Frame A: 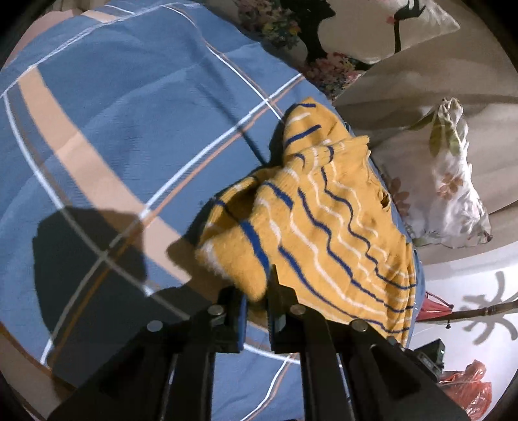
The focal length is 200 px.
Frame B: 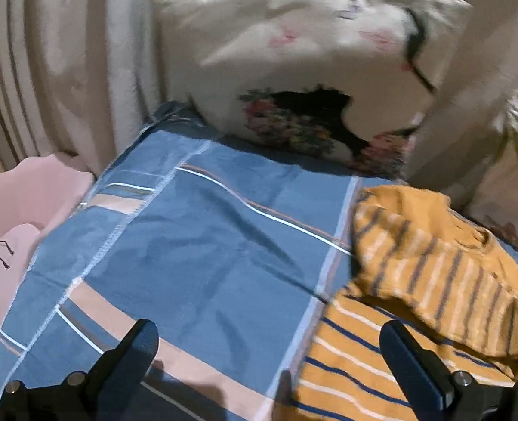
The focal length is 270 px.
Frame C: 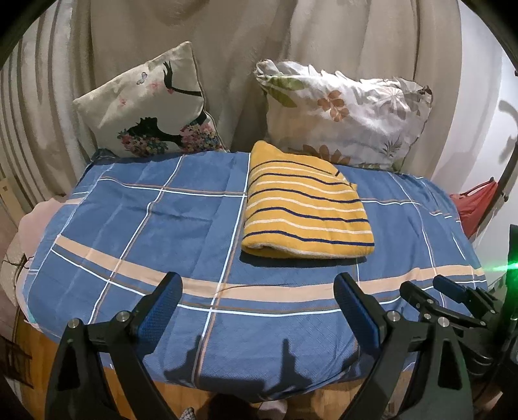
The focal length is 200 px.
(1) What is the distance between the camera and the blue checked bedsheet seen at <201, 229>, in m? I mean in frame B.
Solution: Approx. 0.285 m.
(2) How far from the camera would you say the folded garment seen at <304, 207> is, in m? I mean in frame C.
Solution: Approx. 0.309 m.
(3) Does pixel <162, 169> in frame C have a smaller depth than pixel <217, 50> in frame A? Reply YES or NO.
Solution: NO.
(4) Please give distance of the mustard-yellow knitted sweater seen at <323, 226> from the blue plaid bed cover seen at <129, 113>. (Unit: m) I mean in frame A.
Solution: Approx. 0.197 m.
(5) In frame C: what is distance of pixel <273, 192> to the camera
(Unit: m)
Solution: Approx. 0.313 m.
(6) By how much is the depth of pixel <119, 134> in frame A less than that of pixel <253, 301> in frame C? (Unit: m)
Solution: 0.139 m.
